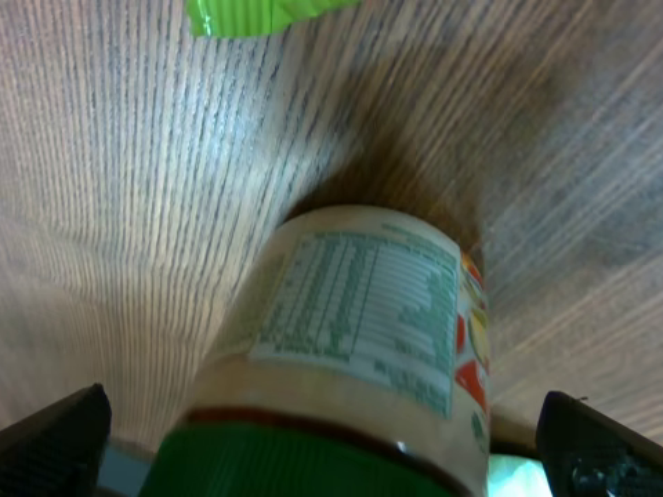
camera depth of pixel (x=206, y=196): 132 millimetres.
Euclidean pixel (x=206, y=196)–pixel (x=473, y=75): 80 millimetres.
Distance (pixel (x=270, y=475), pixel (x=406, y=336)): 34 millimetres.
camera-to-pixel (x=546, y=457) distance: 92 millimetres.
pixel (x=659, y=86) / pixel (x=258, y=86) distance: 80 millimetres.
pixel (x=270, y=475) vs pixel (x=258, y=86) closest: Pixel (x=270, y=475).
depth reading for pixel (x=406, y=336): 83 millimetres.
